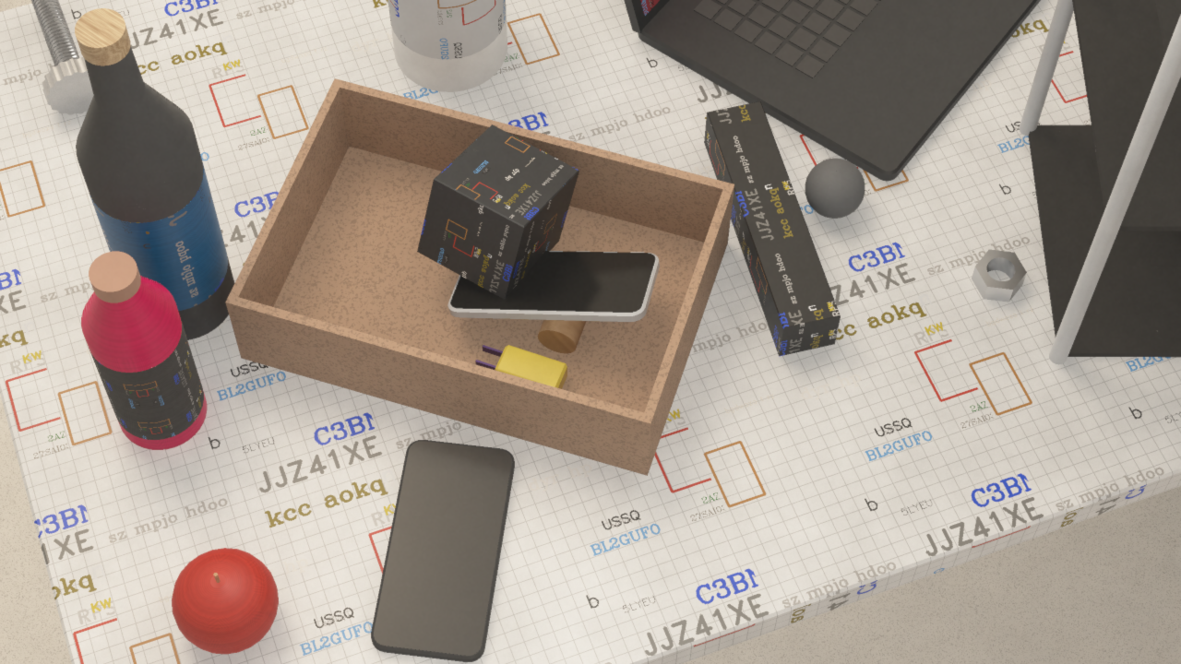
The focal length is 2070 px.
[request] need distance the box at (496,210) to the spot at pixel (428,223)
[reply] 0.06 m.
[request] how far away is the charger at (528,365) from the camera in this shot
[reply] 1.44 m.
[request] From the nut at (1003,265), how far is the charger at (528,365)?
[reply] 0.35 m.
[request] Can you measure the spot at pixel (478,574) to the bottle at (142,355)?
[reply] 0.26 m.
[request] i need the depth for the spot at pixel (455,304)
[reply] 1.45 m.
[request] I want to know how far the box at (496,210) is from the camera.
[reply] 1.40 m.
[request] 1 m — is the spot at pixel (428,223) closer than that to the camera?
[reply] No.
